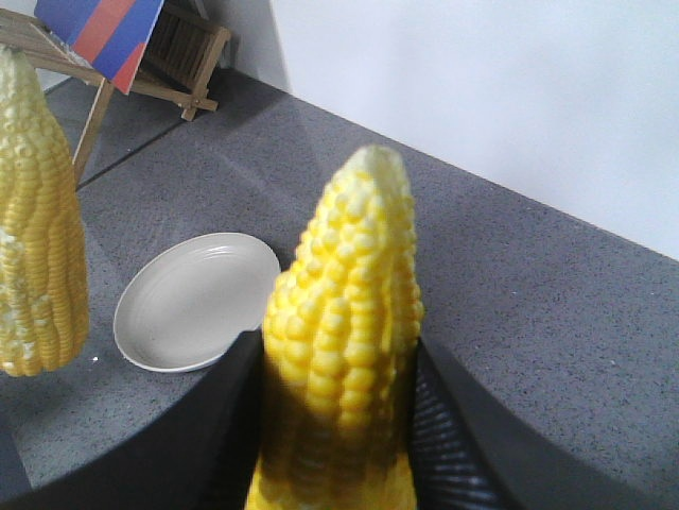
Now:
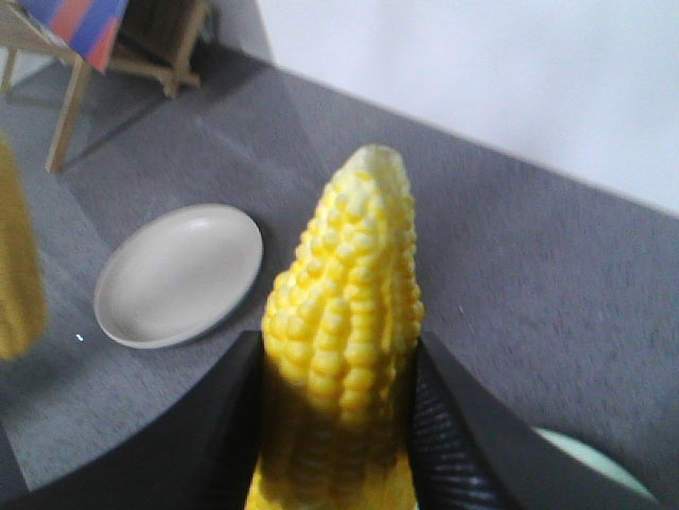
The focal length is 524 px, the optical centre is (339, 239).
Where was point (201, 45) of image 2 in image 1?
[217, 71]
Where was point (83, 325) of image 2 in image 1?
[100, 347]
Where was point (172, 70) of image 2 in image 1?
[190, 95]
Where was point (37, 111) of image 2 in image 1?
hidden
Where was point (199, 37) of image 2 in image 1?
[217, 63]
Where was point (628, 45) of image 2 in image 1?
[645, 103]
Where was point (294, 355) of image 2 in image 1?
moved
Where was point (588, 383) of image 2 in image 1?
[600, 427]
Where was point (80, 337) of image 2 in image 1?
[97, 358]
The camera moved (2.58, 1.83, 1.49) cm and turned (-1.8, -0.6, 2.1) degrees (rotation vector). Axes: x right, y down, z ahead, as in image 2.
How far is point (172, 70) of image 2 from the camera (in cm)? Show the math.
In image 1: (190, 95)
Lens distortion: small
With the camera's turn undone = (190, 95) rotated by (1.8, 0.6, -2.1) degrees = (189, 83)
Disparity in x = 189 - 172 = 17 px
Pixels from centre = 189 - 339 = -150 px
Depth = (focal length · move right - pixels from centre · move ahead) / disparity = (524 · 2.58 - (-150) · 1.49) / 17 = (1351.92 - (-223.5)) / 17 = 1575.42 / 17 = 92.7 cm
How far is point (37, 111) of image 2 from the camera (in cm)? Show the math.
In image 1: hidden, so can't triangulate
Depth by eye ≈ 106.6 cm
